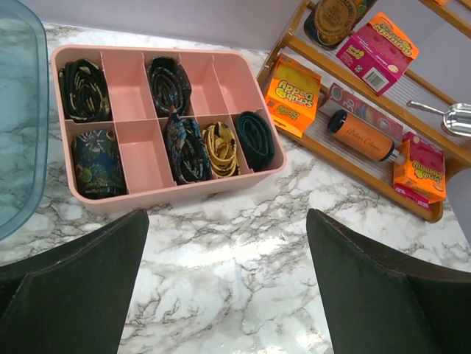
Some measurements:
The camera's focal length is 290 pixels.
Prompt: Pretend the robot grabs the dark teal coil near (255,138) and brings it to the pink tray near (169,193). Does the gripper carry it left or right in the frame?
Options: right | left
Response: left

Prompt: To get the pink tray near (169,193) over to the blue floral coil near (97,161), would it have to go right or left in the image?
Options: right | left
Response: left

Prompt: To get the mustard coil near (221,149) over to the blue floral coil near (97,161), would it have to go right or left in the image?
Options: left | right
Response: left

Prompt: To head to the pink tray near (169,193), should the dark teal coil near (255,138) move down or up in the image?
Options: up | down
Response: down

